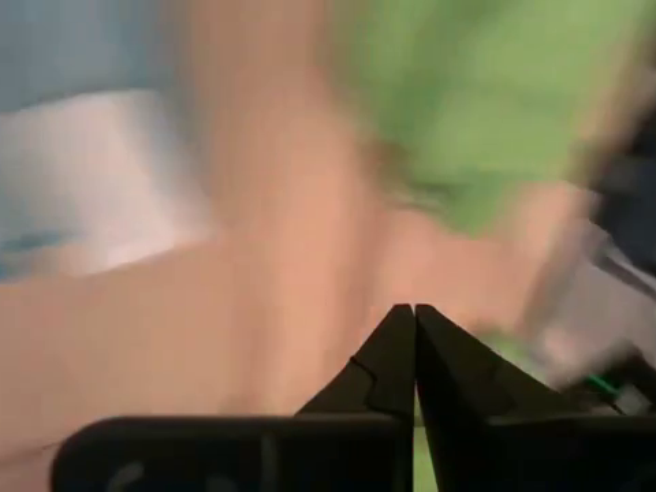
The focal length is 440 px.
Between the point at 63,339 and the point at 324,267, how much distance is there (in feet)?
0.324

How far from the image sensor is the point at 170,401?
197mm

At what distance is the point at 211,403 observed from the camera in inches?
8.26

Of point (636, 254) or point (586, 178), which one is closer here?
point (586, 178)

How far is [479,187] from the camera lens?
18.2cm

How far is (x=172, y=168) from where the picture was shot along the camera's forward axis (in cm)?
14.5

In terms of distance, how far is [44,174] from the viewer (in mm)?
131

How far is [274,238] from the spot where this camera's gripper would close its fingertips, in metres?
0.084

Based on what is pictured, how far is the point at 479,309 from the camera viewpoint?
0.925 ft

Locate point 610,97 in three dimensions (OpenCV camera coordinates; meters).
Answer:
(0.158, -0.083, 0.231)

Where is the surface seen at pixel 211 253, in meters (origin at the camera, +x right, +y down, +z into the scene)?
(-0.042, 0.003, 0.168)

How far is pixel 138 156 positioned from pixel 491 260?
198mm

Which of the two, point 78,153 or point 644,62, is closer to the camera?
point 78,153

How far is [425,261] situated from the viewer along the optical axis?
9.01 inches

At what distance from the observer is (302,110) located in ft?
0.506

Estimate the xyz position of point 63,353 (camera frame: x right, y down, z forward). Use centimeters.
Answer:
(-9.1, 3.7, 16.2)

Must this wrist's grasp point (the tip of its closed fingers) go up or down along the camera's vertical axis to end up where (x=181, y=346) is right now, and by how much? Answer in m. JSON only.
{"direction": "down", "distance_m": 0.021}

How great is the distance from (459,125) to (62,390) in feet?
0.582

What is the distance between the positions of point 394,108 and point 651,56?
0.180 m

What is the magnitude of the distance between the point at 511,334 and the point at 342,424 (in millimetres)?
328

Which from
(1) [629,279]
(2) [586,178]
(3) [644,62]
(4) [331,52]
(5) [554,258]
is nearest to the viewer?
(4) [331,52]

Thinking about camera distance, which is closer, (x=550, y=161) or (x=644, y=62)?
(x=550, y=161)

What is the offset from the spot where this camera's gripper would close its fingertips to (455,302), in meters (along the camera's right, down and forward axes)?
(0.057, 0.015, 0.156)

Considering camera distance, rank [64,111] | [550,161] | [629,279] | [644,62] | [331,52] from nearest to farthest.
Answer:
[64,111]
[331,52]
[550,161]
[644,62]
[629,279]

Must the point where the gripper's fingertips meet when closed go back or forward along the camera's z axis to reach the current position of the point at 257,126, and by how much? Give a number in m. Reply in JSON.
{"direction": "forward", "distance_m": 0.043}

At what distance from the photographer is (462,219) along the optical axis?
0.636 feet

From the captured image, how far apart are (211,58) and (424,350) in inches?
4.10
